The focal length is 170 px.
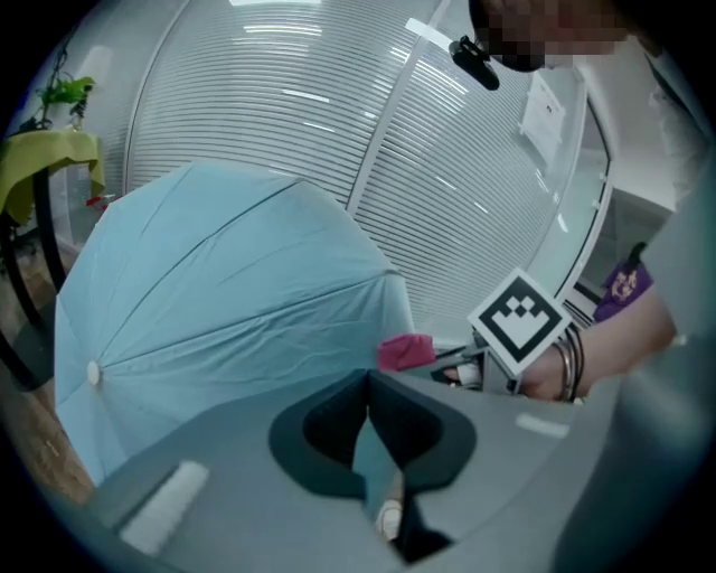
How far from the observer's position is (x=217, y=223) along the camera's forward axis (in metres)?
0.165

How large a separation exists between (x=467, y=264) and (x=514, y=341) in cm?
84.6

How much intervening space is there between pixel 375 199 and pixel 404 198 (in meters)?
0.118

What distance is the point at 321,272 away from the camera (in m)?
0.208

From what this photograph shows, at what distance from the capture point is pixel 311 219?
0.243 metres

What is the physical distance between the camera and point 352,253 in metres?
0.253

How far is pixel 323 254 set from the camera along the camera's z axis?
0.224 metres

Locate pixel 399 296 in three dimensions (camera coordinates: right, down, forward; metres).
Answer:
(0.070, 0.018, 0.292)

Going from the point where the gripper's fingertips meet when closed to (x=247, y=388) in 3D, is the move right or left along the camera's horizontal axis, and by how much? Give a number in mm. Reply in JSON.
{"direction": "left", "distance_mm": 109}

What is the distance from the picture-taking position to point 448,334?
1.051 m

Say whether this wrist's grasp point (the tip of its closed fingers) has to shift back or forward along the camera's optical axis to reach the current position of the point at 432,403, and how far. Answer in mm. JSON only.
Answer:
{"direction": "back", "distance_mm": 50}

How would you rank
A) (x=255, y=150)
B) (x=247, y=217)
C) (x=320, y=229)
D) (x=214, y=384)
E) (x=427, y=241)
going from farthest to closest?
(x=427, y=241), (x=255, y=150), (x=320, y=229), (x=247, y=217), (x=214, y=384)

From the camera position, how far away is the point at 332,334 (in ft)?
0.610

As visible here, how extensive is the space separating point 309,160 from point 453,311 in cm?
106.4

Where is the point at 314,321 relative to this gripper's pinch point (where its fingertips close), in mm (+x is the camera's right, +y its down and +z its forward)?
(-58, -14, 69)

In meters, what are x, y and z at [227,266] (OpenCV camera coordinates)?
(-0.141, -0.020, 0.152)

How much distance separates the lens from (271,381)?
0.134 metres

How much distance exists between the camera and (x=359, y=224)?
637mm

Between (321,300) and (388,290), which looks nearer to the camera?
(321,300)

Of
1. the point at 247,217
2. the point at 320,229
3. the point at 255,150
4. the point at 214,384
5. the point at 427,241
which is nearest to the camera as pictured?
the point at 214,384

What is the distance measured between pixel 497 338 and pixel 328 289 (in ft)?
0.591

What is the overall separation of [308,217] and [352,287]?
0.421ft

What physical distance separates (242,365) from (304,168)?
620 millimetres

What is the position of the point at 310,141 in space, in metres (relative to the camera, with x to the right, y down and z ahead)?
(-0.170, -0.493, 0.460)

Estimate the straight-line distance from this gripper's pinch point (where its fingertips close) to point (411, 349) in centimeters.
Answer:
11.3

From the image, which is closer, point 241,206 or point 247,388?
point 247,388

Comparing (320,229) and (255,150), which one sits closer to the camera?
(320,229)
